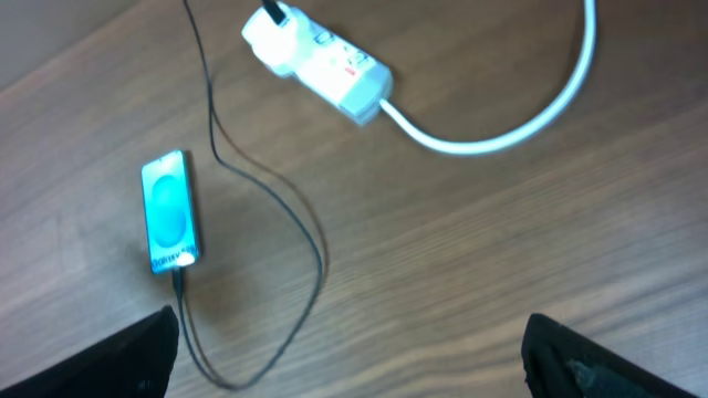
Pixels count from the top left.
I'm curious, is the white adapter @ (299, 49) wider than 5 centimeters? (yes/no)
yes
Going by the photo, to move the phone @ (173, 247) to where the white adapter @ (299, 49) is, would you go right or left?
right
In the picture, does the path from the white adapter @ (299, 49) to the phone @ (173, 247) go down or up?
down
